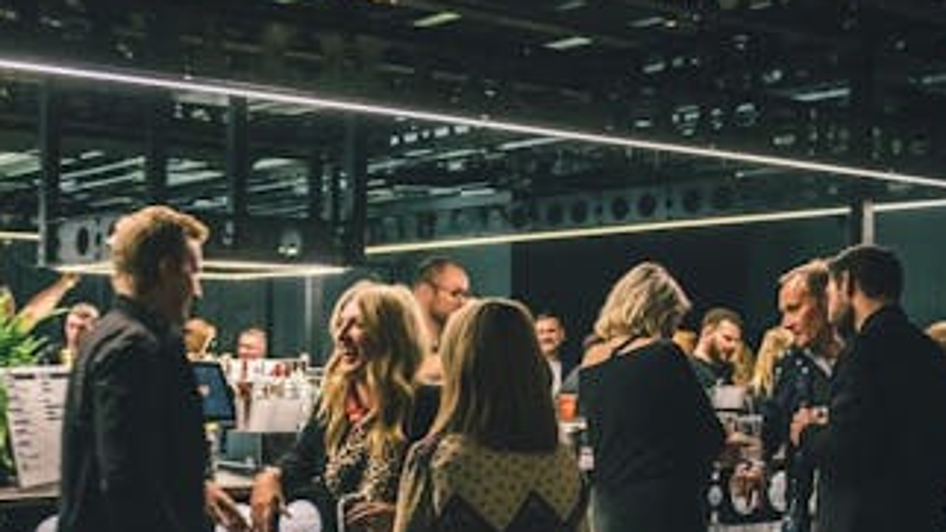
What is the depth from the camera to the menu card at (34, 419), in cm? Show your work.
Edges: (34, 365), (42, 487)
Physical size across the line of sight ≈ 31.9 cm
Size in pixels = √((42 - 34)² + (487 - 365)²) = 122 px
Focal length ≈ 1380 px
Distance = focal length · physical size / size in pixels = 1380 · 31.9 / 122 = 360.8 cm
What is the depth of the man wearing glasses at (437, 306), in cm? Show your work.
Edges: (432, 257), (432, 352)
Physical size across the line of sight ≈ 37.2 cm
Size in pixels = 352 - 257 = 95 px
Distance = focal length · physical size / size in pixels = 1380 · 37.2 / 95 = 540.4 cm
